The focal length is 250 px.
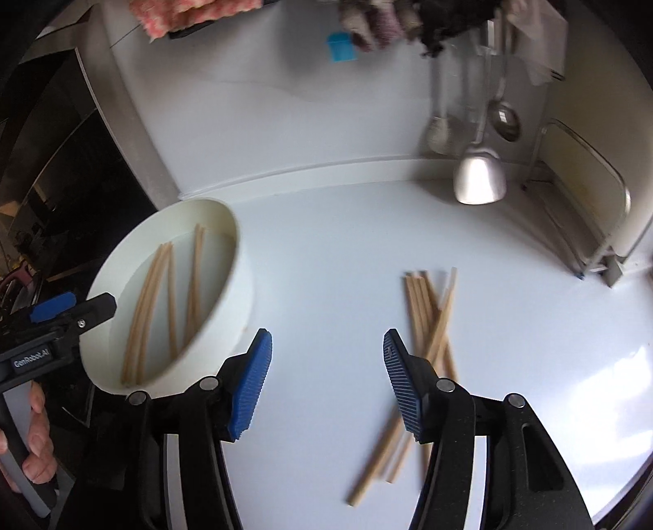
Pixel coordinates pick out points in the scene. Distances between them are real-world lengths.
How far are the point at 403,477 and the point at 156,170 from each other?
552mm

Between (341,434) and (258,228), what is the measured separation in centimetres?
31.0

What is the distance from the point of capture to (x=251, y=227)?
1.280 ft

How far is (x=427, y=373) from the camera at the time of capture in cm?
8.0

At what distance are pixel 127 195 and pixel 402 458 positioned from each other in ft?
1.73

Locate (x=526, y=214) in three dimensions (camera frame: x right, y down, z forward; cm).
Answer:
(33.6, -9.1, 32.0)

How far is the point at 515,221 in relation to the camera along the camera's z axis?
0.31 metres

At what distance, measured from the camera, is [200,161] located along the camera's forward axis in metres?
0.38

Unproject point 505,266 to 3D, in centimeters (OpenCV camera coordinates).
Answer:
(23.4, -0.2, 27.1)

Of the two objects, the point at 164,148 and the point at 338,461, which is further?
the point at 164,148

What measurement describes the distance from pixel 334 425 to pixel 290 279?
0.591 ft

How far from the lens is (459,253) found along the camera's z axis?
0.29 meters

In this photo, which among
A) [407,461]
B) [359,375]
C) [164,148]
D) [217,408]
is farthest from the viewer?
[164,148]

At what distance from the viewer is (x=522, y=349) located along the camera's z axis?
20.2 cm

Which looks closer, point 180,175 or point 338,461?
point 338,461

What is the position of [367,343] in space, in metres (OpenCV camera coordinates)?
(0.042, 0.079, 0.244)

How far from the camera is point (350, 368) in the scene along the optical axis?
23.1 centimetres

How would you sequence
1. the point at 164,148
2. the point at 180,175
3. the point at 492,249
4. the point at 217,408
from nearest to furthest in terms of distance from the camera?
the point at 217,408
the point at 492,249
the point at 164,148
the point at 180,175

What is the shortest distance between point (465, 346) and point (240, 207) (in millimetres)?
412

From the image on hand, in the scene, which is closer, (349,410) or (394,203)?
(349,410)

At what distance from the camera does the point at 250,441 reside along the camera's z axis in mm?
194

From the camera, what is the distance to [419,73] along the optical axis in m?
0.27

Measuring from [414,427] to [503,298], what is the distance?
25.4 centimetres
